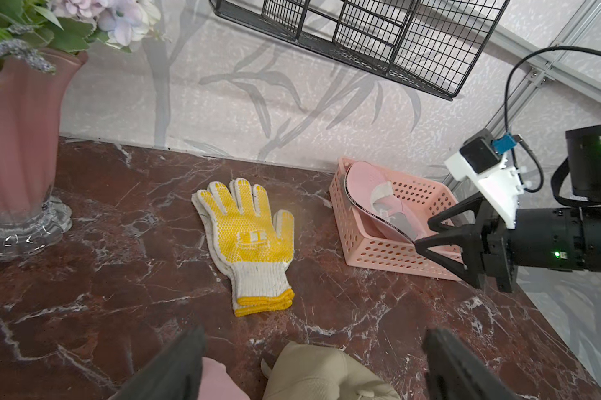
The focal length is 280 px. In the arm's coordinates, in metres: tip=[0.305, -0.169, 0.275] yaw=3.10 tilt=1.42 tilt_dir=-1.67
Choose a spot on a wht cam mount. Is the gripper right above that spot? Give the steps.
Wht cam mount: at (495, 186)
Where the gripper would land: below the picture
Offset right in the picture ≈ 0.192 m
Offset up in the picture ≈ 0.174 m
Picture right, in the arm's axes = (cos(yaw), sin(yaw)) = (cos(3.10), sin(3.10)) = (-0.999, 0.042)
Picture up, in the arm's axes = (-sin(yaw), cos(yaw)) = (-0.042, -0.999)
Move = offset right · picture right + offset up · picture up = 0.192 · (-0.999, 0.042) + 0.174 · (-0.042, -0.999) = (-0.199, -0.166) m
Goal = tip + move = (0.305, -0.169) + (-0.199, -0.166) = (0.106, -0.335) m
Distance to move = √((-0.199)² + (-0.166)²) = 0.259 m
Lined up (within 0.02 m)? 0.259 ≥ 0.02, so no
